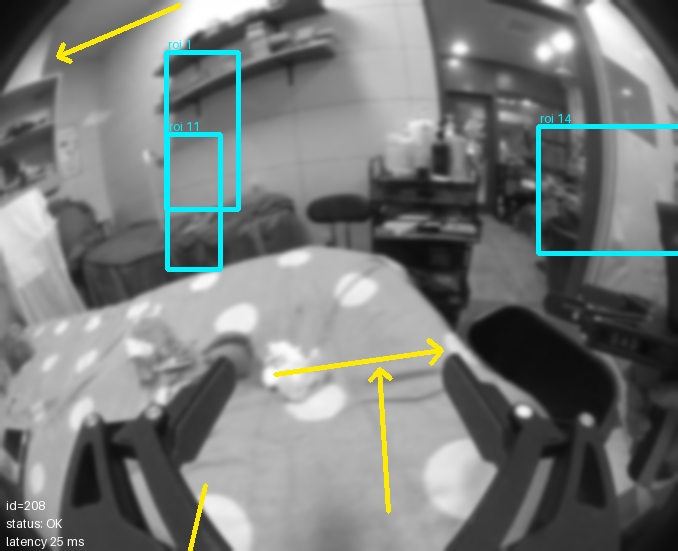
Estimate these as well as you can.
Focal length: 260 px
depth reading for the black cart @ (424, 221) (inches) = 27
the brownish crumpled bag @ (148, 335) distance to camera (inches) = 12
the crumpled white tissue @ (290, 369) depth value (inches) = 11
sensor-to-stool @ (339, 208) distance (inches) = 45
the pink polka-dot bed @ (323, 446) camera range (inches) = 7
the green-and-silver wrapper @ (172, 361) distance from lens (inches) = 11
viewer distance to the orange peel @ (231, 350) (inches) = 11
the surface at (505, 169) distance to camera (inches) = 125
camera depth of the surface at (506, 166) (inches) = 123
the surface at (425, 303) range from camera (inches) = 15
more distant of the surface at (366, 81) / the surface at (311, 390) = surface at (366, 81)
